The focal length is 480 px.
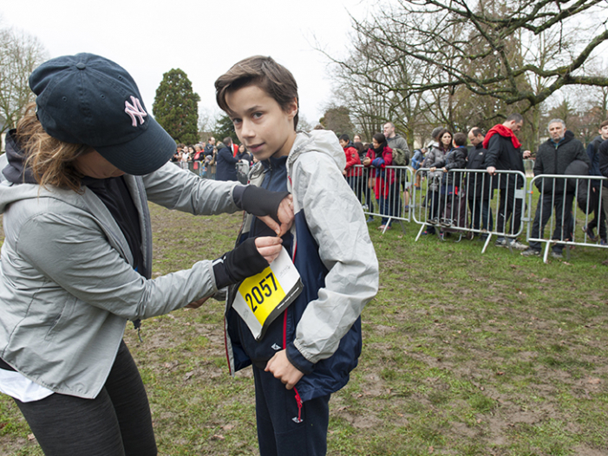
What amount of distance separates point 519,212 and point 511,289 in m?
2.59

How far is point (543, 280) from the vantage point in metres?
6.48

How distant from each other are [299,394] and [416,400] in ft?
7.01

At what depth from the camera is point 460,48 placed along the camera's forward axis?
10557 millimetres

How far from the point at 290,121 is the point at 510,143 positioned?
7.59 m

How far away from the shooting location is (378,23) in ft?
37.0

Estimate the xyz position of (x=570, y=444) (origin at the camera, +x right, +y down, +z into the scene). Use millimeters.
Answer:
(1609, 1307, 2933)

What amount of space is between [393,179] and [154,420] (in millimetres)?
7742

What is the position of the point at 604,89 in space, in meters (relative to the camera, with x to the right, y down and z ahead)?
(19.04, -8.77, 30.24)

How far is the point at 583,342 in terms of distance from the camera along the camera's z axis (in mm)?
4420

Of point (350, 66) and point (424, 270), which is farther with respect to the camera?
point (350, 66)

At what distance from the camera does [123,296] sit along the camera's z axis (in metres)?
1.56

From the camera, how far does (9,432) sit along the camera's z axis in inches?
123

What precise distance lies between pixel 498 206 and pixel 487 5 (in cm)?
523

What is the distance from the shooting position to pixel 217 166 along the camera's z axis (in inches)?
576

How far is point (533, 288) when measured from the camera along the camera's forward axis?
240 inches

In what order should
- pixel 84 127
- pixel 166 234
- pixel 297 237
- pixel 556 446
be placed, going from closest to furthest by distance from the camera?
pixel 84 127, pixel 297 237, pixel 556 446, pixel 166 234

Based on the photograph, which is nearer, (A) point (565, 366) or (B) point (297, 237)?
(B) point (297, 237)

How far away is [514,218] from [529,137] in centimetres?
2175

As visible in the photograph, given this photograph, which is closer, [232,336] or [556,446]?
[232,336]

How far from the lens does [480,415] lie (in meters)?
3.25

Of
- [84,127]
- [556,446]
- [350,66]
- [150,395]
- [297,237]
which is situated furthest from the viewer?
[350,66]

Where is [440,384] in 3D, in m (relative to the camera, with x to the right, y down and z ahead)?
(1.03, 1.19, 3.66)
